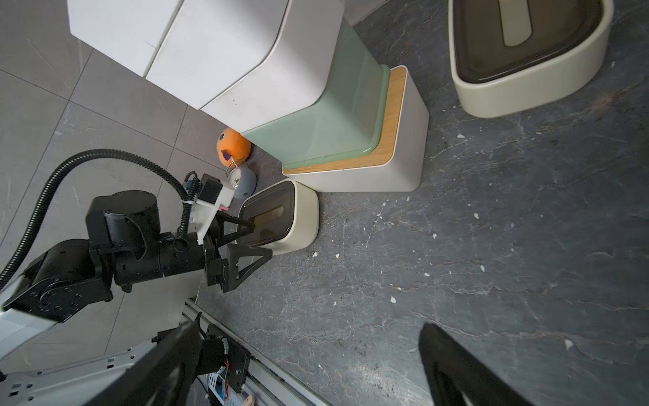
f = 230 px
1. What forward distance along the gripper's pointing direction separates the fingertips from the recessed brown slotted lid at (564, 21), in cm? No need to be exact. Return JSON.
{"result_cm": 19}
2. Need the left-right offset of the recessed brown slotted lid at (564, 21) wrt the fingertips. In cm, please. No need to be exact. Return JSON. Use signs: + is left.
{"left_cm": -23}
